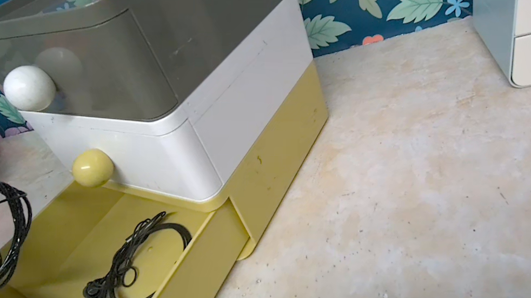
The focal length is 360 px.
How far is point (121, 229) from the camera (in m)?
0.384
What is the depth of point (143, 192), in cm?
30.5
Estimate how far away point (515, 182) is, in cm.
29.1
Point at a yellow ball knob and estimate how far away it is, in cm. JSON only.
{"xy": [94, 166], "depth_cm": 28.0}
